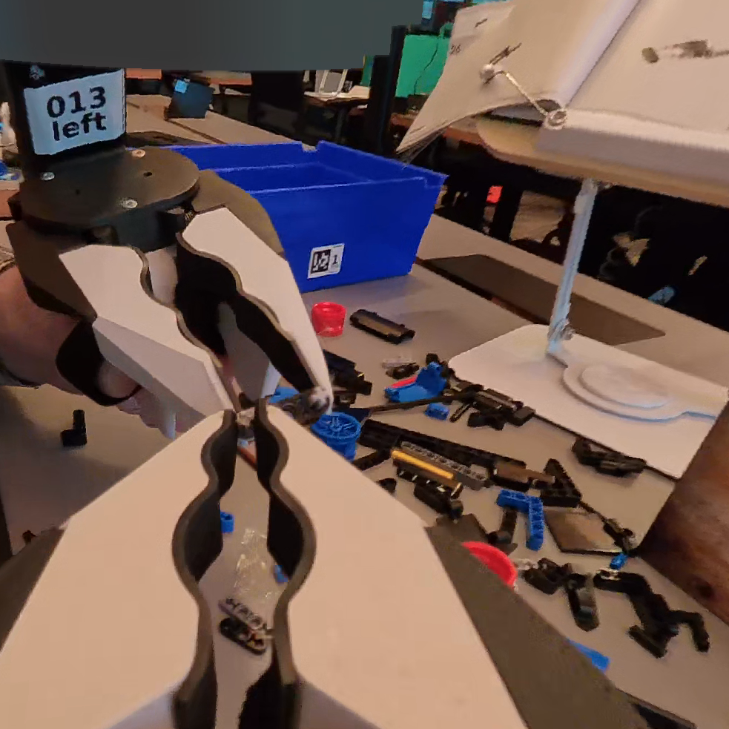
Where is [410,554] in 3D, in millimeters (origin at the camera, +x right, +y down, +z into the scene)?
(6, 29, 89)

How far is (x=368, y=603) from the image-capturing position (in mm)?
79

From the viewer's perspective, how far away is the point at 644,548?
338 mm

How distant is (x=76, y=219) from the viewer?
8.50 inches

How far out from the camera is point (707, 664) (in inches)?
11.07

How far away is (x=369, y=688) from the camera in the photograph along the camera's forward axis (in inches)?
2.59

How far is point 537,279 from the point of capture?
29.99 inches

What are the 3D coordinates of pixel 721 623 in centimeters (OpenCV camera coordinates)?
(16.5, 12.7, 30.6)

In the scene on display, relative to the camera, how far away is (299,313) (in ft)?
0.653

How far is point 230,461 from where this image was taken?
0.123 meters

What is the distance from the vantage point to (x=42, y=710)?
0.055 metres

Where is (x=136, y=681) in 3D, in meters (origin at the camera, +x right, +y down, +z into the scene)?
(-0.027, 0.037, 0.061)
